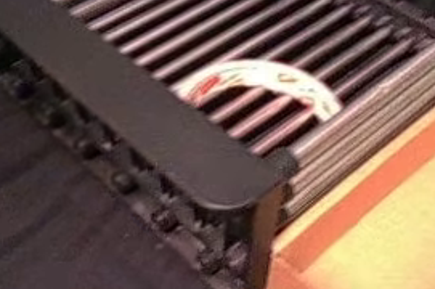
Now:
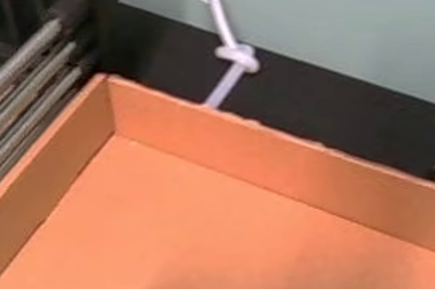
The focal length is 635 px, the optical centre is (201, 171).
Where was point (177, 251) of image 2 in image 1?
out of view
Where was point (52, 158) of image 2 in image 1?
out of view
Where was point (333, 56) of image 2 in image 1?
out of view
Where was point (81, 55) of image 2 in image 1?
out of view
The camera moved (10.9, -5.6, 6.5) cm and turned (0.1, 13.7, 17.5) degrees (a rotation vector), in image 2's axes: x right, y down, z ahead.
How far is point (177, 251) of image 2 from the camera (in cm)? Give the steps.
In image 1: out of view, so can't triangulate
Estimated depth ≈ 28.9 cm
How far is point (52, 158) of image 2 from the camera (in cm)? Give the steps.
In image 1: out of view, so can't triangulate
Estimated depth ≈ 28.9 cm
